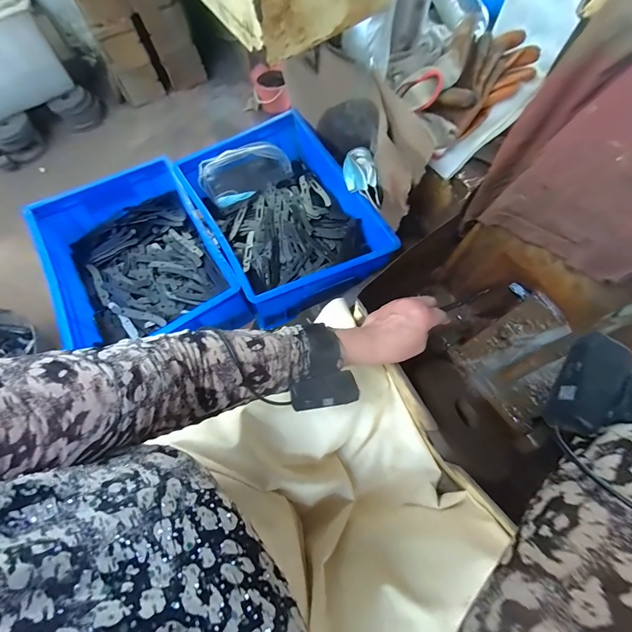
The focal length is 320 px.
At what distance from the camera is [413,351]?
398 mm

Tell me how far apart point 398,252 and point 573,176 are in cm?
28.0

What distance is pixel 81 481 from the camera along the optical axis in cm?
19.1

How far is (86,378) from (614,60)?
56.7cm

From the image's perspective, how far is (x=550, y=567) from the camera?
17.4 centimetres

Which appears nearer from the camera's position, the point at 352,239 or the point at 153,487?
the point at 153,487

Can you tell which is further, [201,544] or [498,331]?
[498,331]

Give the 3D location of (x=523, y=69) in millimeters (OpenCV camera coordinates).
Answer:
(309, -367, 484)

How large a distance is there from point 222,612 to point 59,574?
8.7 centimetres

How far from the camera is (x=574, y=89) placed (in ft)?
1.211

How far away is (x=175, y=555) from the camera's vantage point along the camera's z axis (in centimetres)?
19.2

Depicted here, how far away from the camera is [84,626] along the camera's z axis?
146 mm

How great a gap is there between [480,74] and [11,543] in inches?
27.63

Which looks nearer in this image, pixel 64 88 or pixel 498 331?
pixel 498 331

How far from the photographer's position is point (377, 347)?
1.265 ft

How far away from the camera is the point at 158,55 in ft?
5.592

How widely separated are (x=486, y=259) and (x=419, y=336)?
8.77 inches

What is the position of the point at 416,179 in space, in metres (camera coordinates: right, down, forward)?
(0.153, -0.207, 0.492)

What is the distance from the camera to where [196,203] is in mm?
658

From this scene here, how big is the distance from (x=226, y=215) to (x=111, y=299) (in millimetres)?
299

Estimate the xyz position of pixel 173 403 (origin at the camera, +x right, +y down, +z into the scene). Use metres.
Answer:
(-0.123, 0.076, 0.281)

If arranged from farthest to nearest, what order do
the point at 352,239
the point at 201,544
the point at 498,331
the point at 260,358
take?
the point at 352,239 > the point at 498,331 > the point at 260,358 > the point at 201,544

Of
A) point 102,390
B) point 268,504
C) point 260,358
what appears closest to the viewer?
point 102,390
